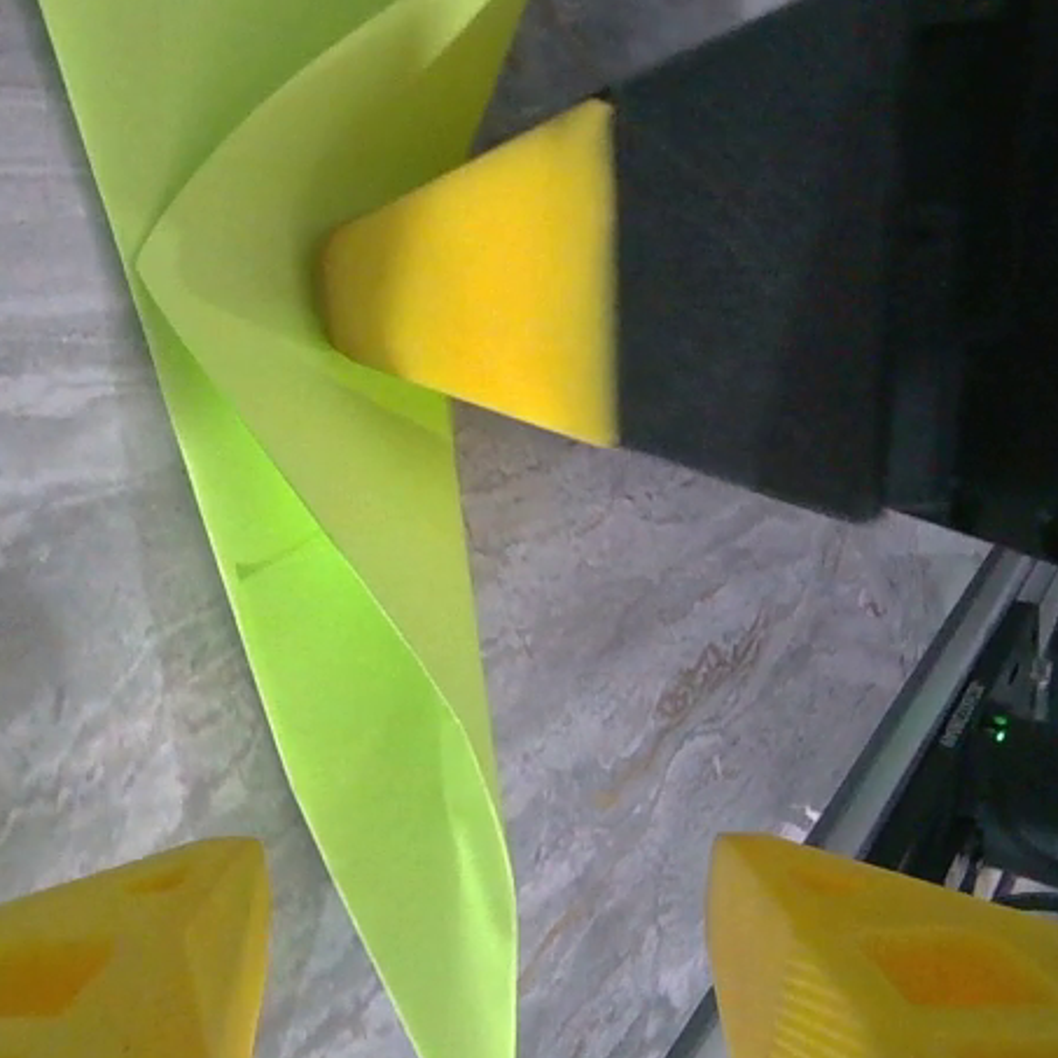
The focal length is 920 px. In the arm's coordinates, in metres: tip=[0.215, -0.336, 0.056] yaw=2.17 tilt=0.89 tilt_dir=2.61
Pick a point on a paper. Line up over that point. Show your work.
Paper: at (251, 110)
Spot straight below the gripper: (255, 789)
Offset right in the picture ≈ -0.001 m
Offset up in the picture ≈ 0.084 m
Picture right, in the arm's axes = (cos(yaw), sin(yaw)) = (cos(2.17), sin(2.17)) = (-0.564, 0.826)
Picture up, in the arm's axes = (-sin(yaw), cos(yaw)) = (-0.826, -0.564)
Move = offset right × picture right + offset up × picture up = -0.001 × (-0.564, 0.826) + 0.084 × (-0.826, -0.564) = (-0.069, -0.048) m
New position = tip + move = (0.215, -0.336) + (-0.069, -0.048) = (0.146, -0.384) m
Distance to move = √((-0.069)² + (-0.048)²) = 0.084 m
Lined up before the move (within 0.02 m)? 0.084 ≥ 0.02, so no
